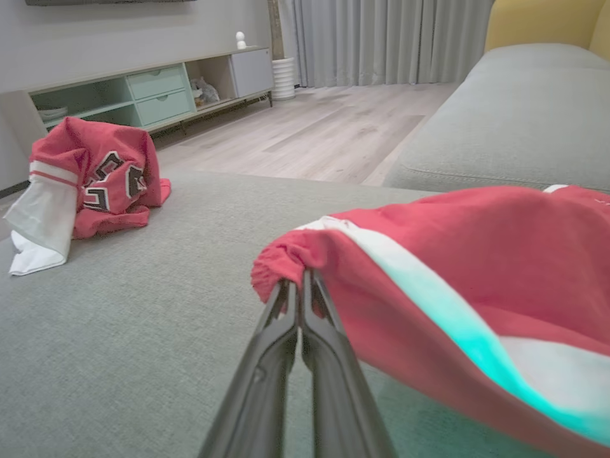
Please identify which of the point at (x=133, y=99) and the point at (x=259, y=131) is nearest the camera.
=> The closer one is the point at (x=133, y=99).
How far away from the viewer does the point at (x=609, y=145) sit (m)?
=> The depth is 0.48 m.
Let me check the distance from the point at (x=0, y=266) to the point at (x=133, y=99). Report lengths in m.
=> 1.93 m or so.
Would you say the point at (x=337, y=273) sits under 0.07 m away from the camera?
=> Nope.
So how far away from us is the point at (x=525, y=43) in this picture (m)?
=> The camera is 2.15 m from the point at (x=525, y=43).
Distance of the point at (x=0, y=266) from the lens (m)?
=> Roughly 0.33 m from the viewpoint.
